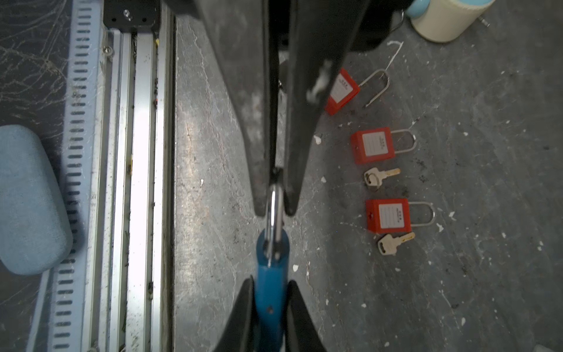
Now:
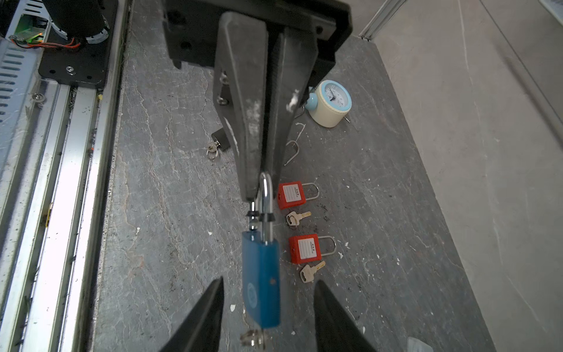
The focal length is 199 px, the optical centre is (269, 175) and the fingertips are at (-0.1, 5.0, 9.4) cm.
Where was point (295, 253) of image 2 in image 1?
[373, 220]
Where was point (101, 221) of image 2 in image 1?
[172, 172]
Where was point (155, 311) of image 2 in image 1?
[221, 259]
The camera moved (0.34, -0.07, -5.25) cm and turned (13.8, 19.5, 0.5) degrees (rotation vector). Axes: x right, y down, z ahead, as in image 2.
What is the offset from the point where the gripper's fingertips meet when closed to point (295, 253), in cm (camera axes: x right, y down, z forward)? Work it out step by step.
Same point in image 1: (373, 220)
Lens distortion: small, but non-square pixels can throw off triangulation
Estimated depth: about 31.0 cm
Right of the camera: about 4.0 cm
Down from the camera: about 11.5 cm
From the fingertips = (right, down, depth) - fingertips = (4.0, 11.5, 31.0) - (-0.1, 5.0, 9.4) = (4.1, 6.5, 21.6) cm
Is that point where the fingertips would close? no
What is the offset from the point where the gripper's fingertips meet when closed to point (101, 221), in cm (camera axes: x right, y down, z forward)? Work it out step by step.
Same point in image 1: (172, 172)
Lens distortion: small
Corrected for the turn = (172, 172) rotated by (-13.8, -19.5, -0.5) degrees = (61, 229)
Shift in x = 61 - 101 = -40 px
Pixels from centre = 61 - 269 = -208 px
Depth = (focal length * move right - pixels from centre * move ahead) / shift = (199 * 0.34 - (-208) * (-5.25)) / (-40) = (67.66 - 1092) / (-40) = -1024.34 / (-40) = 25.6 cm
Right of the camera: about -21.7 cm
Down from the camera: about 5.6 cm
From the fingertips = (right, down, depth) - fingertips = (-21.7, 5.6, 25.6) - (-0.1, 5.0, 9.4) = (-21.6, 0.6, 16.2) cm
Is that point where the fingertips would close? no
